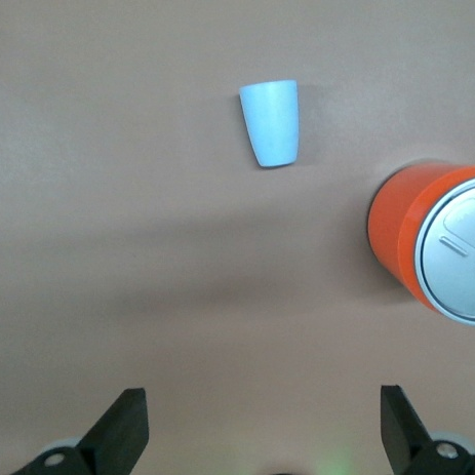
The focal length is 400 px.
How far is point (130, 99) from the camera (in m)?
0.57
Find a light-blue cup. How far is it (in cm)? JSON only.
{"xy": [271, 112], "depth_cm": 51.5}
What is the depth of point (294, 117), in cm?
53.3
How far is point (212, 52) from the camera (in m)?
0.55
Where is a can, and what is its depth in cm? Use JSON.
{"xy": [474, 238], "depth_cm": 40.9}
